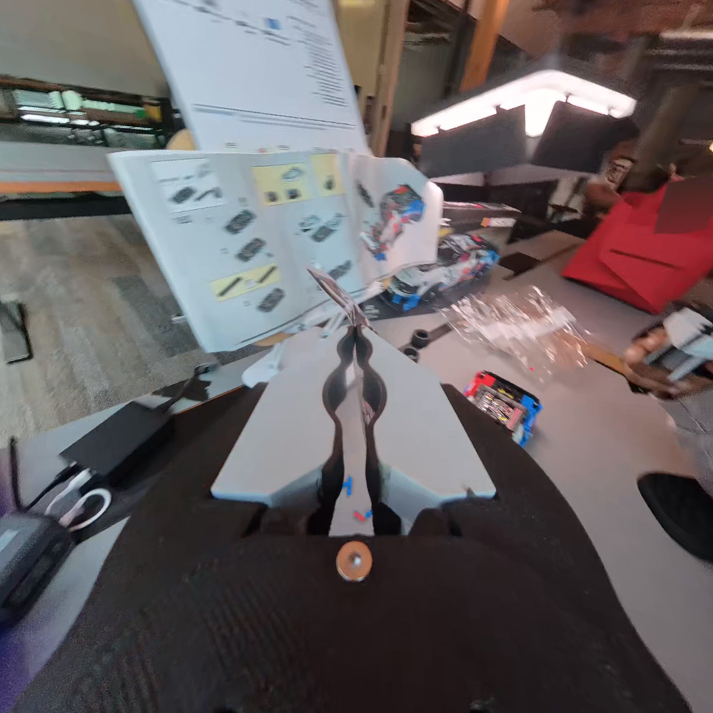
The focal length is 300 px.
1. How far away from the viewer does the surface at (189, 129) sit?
Roughly 28.9 centimeters from the viewpoint.
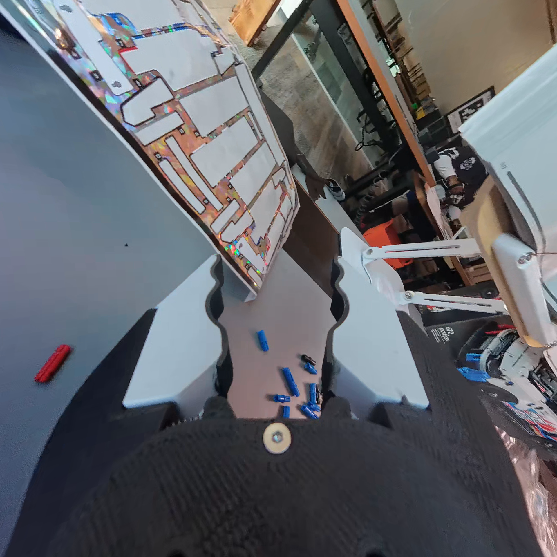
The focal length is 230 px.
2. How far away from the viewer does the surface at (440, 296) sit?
Roughly 38.4 centimeters from the viewpoint.
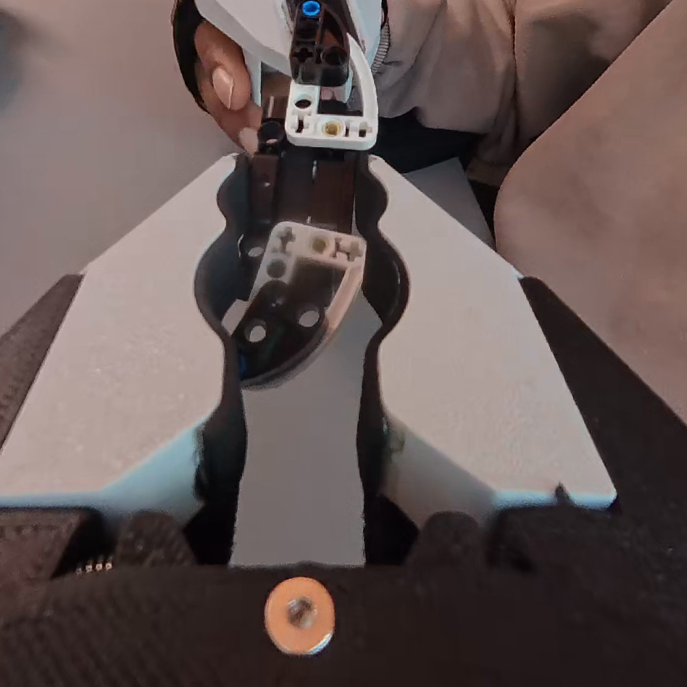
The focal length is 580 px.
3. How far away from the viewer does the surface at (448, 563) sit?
Roughly 6.4 centimeters from the viewpoint.
